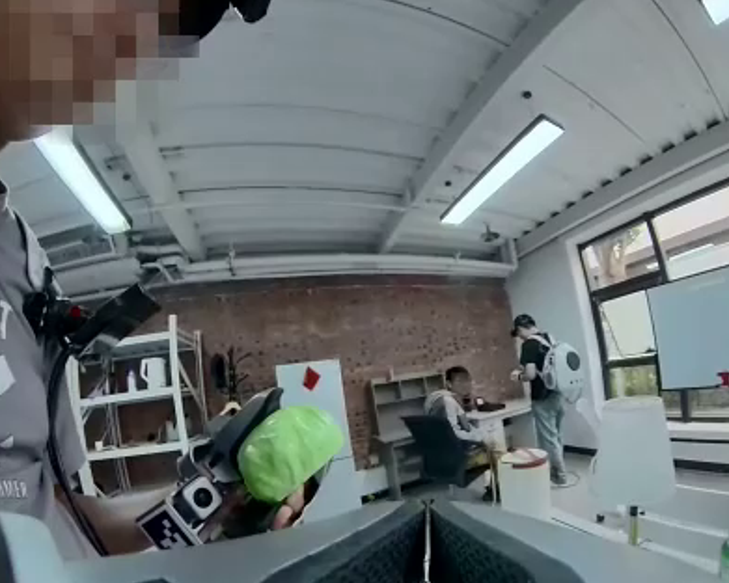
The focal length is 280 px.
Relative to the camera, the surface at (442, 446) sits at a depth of 1.81 m.
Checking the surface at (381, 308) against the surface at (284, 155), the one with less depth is the surface at (284, 155).
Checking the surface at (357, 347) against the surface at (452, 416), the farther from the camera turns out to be the surface at (357, 347).
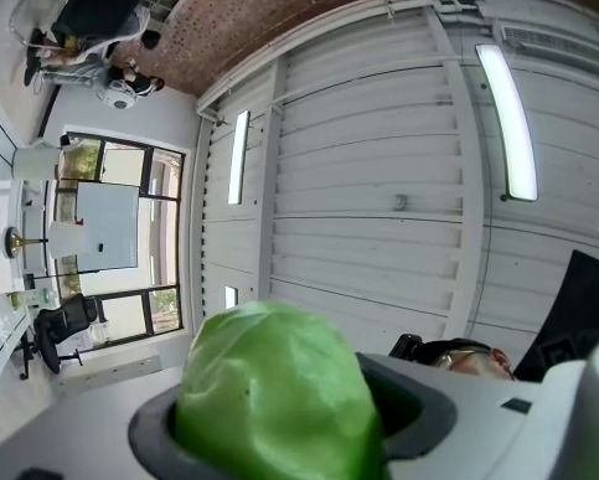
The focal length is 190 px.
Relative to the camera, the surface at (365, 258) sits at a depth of 1.61 m.
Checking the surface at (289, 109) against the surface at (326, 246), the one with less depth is the surface at (326, 246).
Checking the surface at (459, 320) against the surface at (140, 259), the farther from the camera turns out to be the surface at (140, 259).
